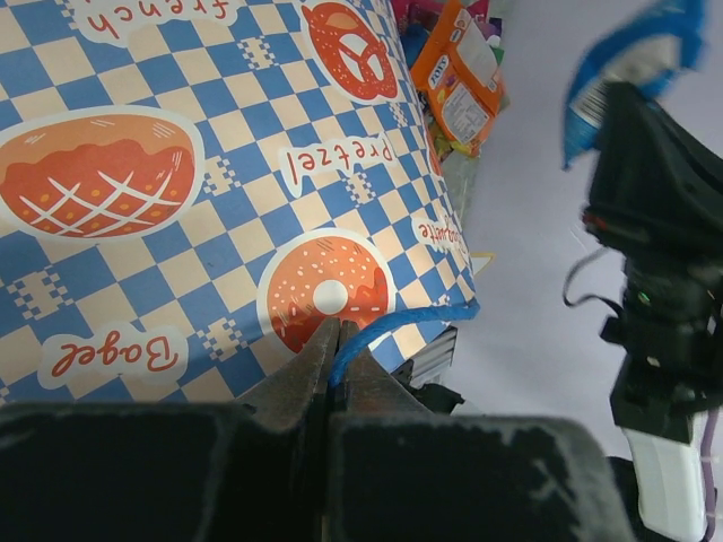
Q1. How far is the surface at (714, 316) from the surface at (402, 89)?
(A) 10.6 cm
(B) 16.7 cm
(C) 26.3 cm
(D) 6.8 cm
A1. C

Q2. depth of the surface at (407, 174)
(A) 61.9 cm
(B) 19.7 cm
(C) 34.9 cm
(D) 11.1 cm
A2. B

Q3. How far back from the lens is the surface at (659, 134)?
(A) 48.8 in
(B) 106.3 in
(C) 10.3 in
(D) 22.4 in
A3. C

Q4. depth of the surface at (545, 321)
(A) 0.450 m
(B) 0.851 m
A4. B

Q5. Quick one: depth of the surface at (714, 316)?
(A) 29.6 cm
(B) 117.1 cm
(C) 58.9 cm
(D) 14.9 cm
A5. A

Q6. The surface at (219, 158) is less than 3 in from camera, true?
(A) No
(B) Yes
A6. A

